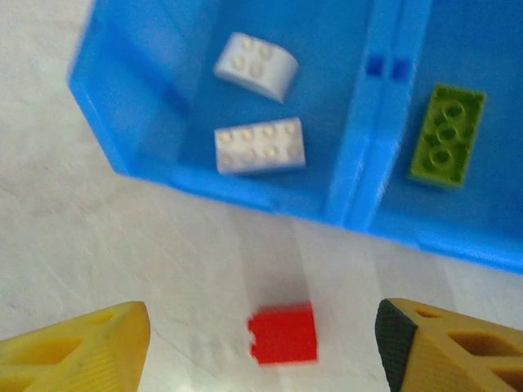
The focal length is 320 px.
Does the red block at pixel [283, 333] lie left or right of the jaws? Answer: Hmm, right.
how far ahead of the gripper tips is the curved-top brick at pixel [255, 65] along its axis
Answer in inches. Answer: 7.5 inches forward.
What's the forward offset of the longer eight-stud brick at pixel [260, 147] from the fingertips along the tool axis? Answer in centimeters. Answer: 15.6 centimeters along the approach axis.
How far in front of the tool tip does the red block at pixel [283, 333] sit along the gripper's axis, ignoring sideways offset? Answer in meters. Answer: 0.076 meters or so.
